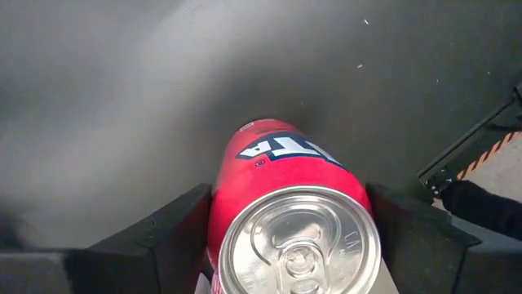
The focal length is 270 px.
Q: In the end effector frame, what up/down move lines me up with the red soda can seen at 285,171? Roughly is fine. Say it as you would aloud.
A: Up two centimetres
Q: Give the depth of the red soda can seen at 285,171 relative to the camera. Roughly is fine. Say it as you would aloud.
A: Eight centimetres
